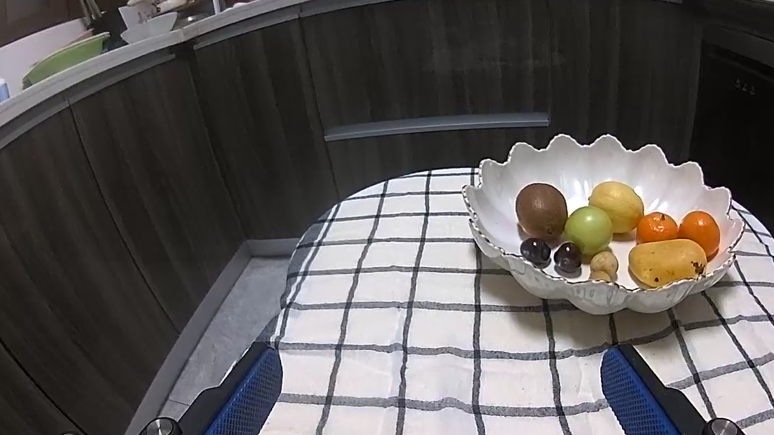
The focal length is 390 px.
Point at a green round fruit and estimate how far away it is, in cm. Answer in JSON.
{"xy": [587, 231], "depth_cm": 35.0}
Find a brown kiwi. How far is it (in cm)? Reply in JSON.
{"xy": [540, 209], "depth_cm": 37.8}
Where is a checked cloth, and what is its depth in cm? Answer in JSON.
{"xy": [421, 414], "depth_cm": 25.8}
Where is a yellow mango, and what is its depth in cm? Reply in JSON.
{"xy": [667, 262], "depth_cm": 30.2}
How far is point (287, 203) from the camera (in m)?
1.120
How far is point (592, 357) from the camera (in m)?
0.284
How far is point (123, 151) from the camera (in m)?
0.668
